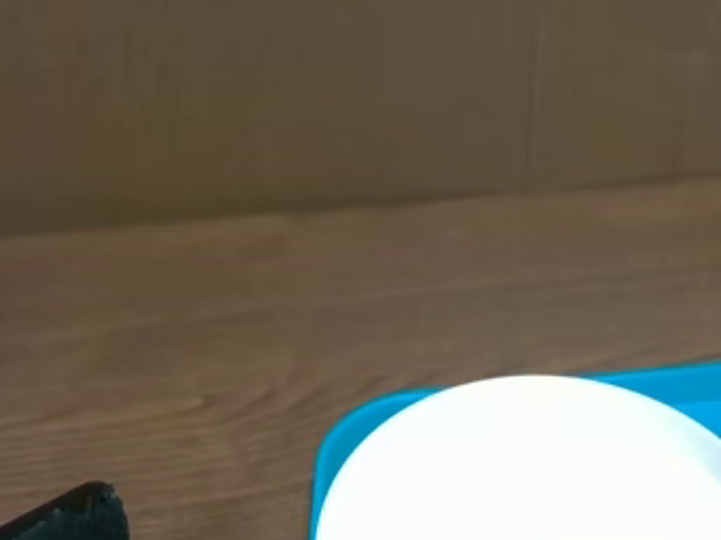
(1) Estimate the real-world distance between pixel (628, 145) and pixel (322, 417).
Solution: 0.393m
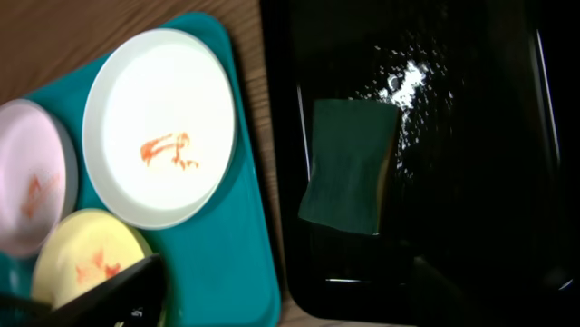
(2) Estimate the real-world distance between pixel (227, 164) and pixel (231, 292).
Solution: 0.115m
